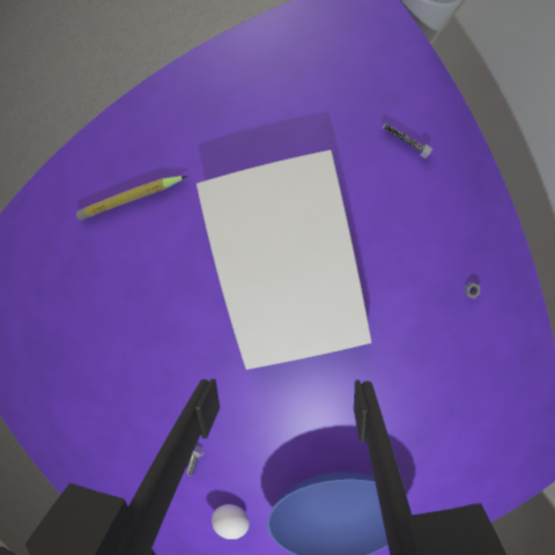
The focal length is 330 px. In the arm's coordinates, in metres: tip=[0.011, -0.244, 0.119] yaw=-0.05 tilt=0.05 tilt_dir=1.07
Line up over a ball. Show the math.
Ball: pixel (230, 522)
Spot straight below the gripper: (298, 280)
Gap right in the picture ≈ -0.102 m
Gap up in the picture ≈ -0.329 m
Picture right, in the arm's axes = (cos(yaw), sin(yaw)) = (cos(-0.05), sin(-0.05)) = (0.999, -0.050)
Picture up, in the arm's axes = (-sin(yaw), cos(yaw)) = (0.050, 0.999)
Move = gap right × picture right + gap up × picture up = -0.102 × (0.999, -0.050) + (-0.329) × (0.050, 0.999) = (-0.118, -0.324) m
Goal = tip + move = (0.011, -0.244) + (-0.118, -0.324) = (-0.107, -0.568) m
Length of the move = √((-0.118)² + (-0.324)²) = 0.345 m
Lined up already (within 0.02 m)? 0.345 ≥ 0.02, so no
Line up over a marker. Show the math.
Marker: pixel (127, 197)
Spot straight below the gripper: (298, 280)
Gap right in the picture ≈ -0.184 m
Gap up in the picture ≈ 0.088 m
Picture right, in the arm's axes = (cos(yaw), sin(yaw)) = (cos(-0.05), sin(-0.05)) = (0.999, -0.050)
Picture up, in the arm's axes = (-sin(yaw), cos(yaw)) = (0.050, 0.999)
Move = gap right × picture right + gap up × picture up = -0.184 × (0.999, -0.050) + 0.088 × (0.050, 0.999) = (-0.179, 0.097) m
Goal = tip + move = (0.011, -0.244) + (-0.179, 0.097) = (-0.168, -0.147) m
Length of the move = √((-0.179)² + 0.097²) = 0.204 m
Lined up already (within 0.02 m)? 0.204 ≥ 0.02, so no
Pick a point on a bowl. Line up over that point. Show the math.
Bowl: pixel (330, 516)
Spot straight below the gripper: (298, 280)
Gap right in the picture ≈ 0.035 m
Gap up in the picture ≈ -0.359 m
Picture right, in the arm's axes = (cos(yaw), sin(yaw)) = (cos(-0.05), sin(-0.05)) = (0.999, -0.050)
Picture up, in the arm's axes = (-sin(yaw), cos(yaw)) = (0.050, 0.999)
Move = gap right × picture right + gap up × picture up = 0.035 × (0.999, -0.050) + (-0.359) × (0.050, 0.999) = (0.017, -0.360) m
Goal = tip + move = (0.011, -0.244) + (0.017, -0.360) = (0.028, -0.604) m
Length of the move = √(0.017² + (-0.360)²) = 0.360 m
Lined up already (within 0.02 m)? 0.360 ≥ 0.02, so no
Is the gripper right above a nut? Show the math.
Nut: pixel (475, 289)
Spot straight below the gripper: (298, 280)
Gap right in the picture ≈ 0.198 m
Gap up in the picture ≈ -0.019 m
Picture right, in the arm's axes = (cos(yaw), sin(yaw)) = (cos(-0.05), sin(-0.05)) = (0.999, -0.050)
Picture up, in the arm's axes = (-sin(yaw), cos(yaw)) = (0.050, 0.999)
Move = gap right × picture right + gap up × picture up = 0.198 × (0.999, -0.050) + (-0.019) × (0.050, 0.999) = (0.197, -0.029) m
Goal = tip + move = (0.011, -0.244) + (0.197, -0.029) = (0.208, -0.273) m
Length of the move = √(0.197² + (-0.029)²) = 0.199 m
Lined up (within 0.02 m)? 0.199 ≥ 0.02, so no
